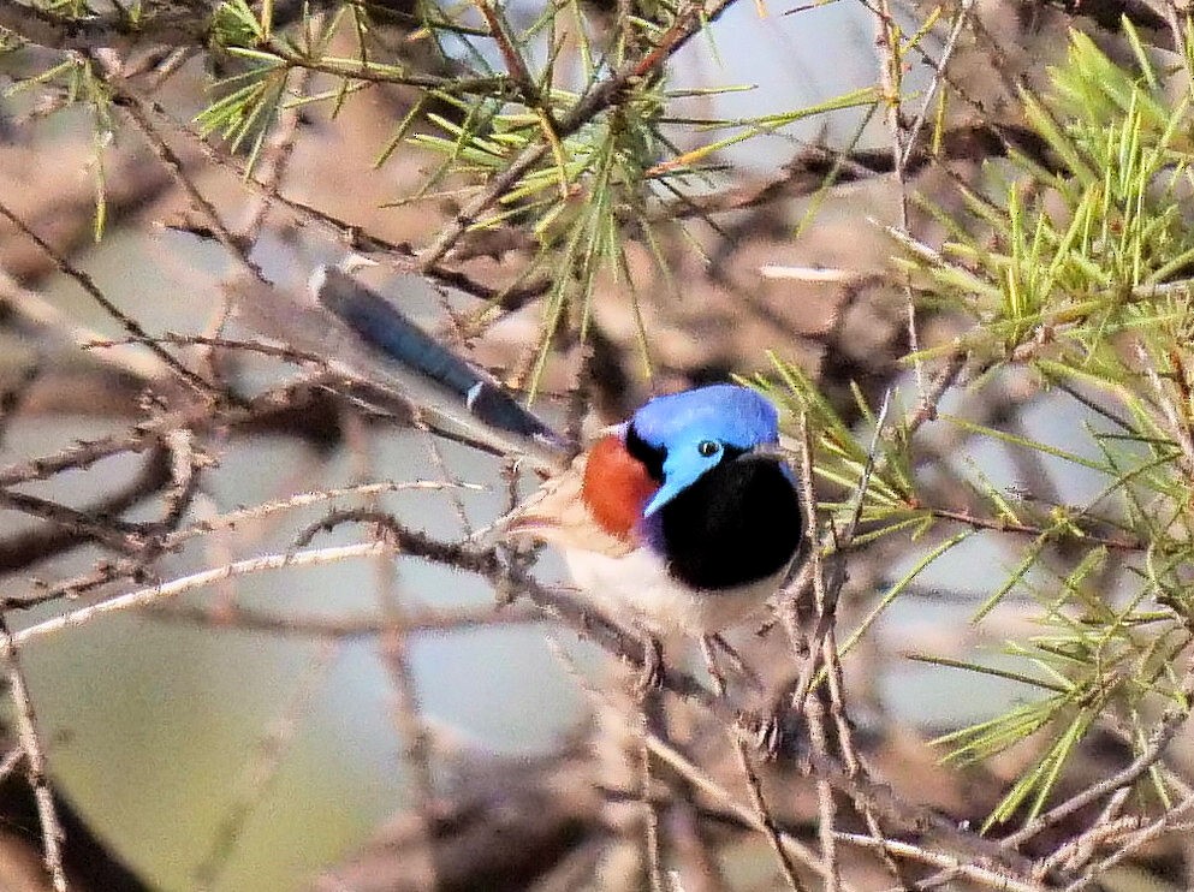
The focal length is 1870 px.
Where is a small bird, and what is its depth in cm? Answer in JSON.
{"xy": [629, 488], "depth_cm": 32.0}
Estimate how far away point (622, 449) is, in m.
0.327
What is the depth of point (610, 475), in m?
0.324
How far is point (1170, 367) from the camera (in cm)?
25.0
